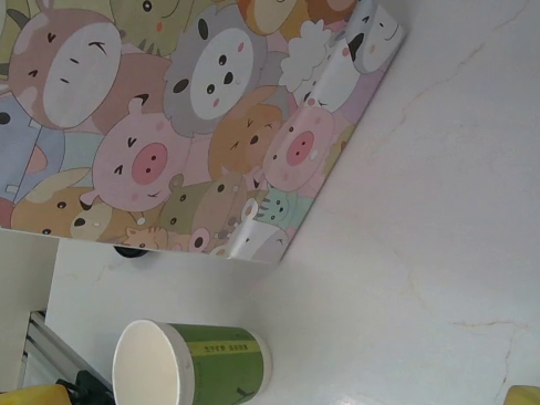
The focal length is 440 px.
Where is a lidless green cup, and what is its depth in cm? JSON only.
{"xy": [179, 374], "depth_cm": 29.1}
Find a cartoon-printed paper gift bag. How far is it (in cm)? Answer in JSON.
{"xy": [151, 118], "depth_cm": 22.8}
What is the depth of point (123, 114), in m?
0.217
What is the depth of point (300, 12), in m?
0.249
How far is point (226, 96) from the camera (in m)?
0.251
